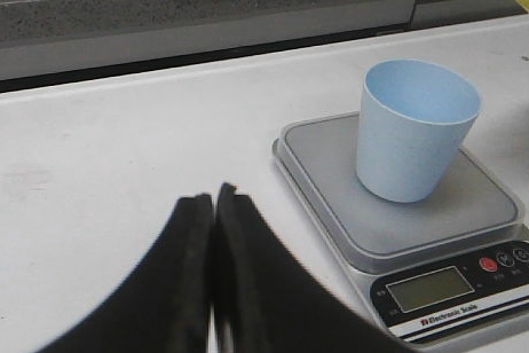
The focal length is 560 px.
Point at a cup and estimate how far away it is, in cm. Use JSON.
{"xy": [416, 128], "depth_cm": 35.4}
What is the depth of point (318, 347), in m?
0.064
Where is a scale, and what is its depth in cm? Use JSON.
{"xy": [468, 209], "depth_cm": 40.7}
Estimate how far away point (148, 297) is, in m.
0.077
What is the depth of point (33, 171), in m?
0.473
